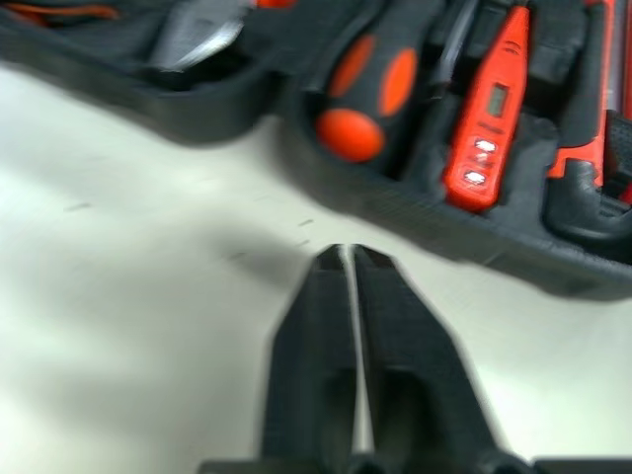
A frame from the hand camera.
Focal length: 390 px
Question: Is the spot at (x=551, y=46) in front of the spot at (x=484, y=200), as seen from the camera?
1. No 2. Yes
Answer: 1.

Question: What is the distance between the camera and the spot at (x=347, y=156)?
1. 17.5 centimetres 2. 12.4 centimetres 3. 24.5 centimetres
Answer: 2.

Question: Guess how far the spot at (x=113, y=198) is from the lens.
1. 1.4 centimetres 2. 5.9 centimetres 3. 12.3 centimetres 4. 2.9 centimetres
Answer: 3.

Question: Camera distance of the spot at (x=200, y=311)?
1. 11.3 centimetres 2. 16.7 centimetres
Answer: 1.

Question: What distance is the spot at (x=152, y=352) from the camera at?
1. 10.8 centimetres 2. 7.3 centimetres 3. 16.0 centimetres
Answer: 1.

